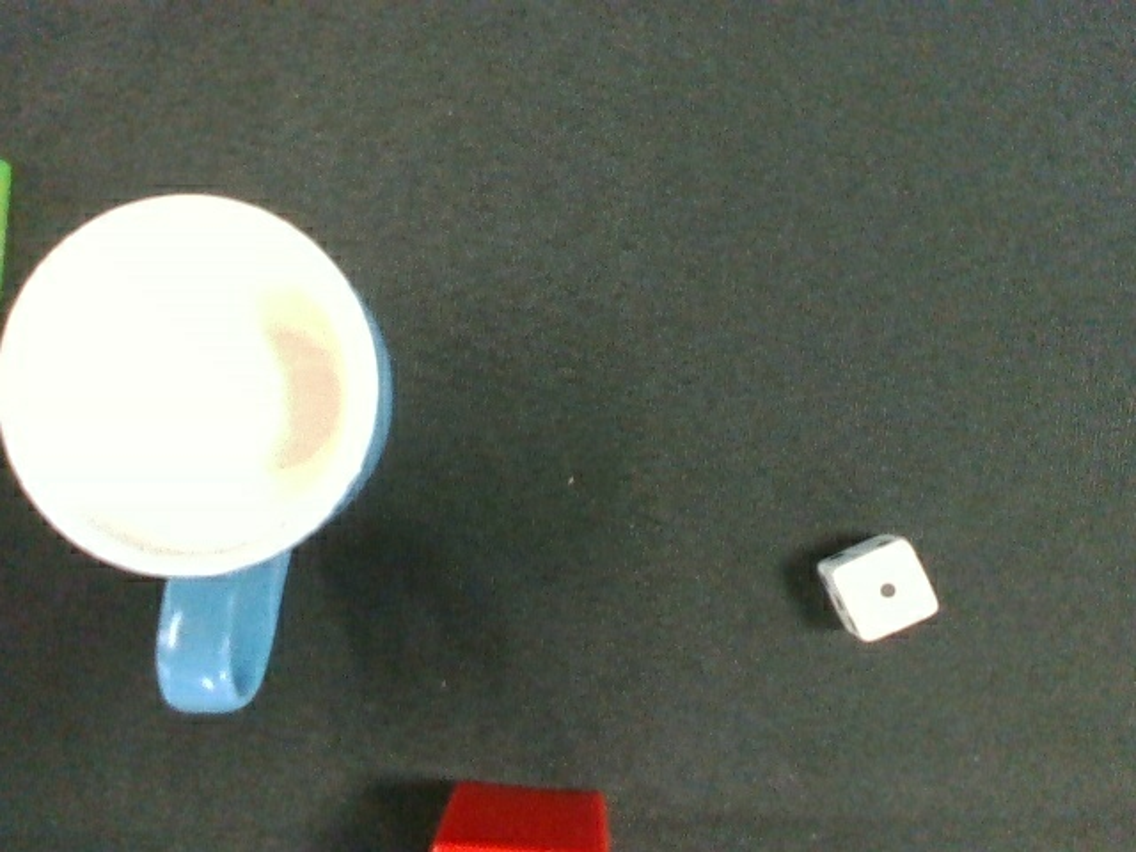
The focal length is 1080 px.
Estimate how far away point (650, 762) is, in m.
0.228
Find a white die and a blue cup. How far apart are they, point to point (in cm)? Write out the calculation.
White die: pixel (879, 588), depth ≈ 21.2 cm
Blue cup: pixel (180, 393), depth ≈ 21.4 cm
Difference across the image ≈ 14.3 cm
Depth difference = 21.4 - 21.2 = 0.2 cm
Distance = √(difference across the image² + depth difference²) = √(14.3² + 0.2²) = 14.3 cm
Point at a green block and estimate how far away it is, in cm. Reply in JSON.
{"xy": [6, 233], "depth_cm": 23.2}
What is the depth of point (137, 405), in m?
0.201
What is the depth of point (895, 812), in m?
0.227
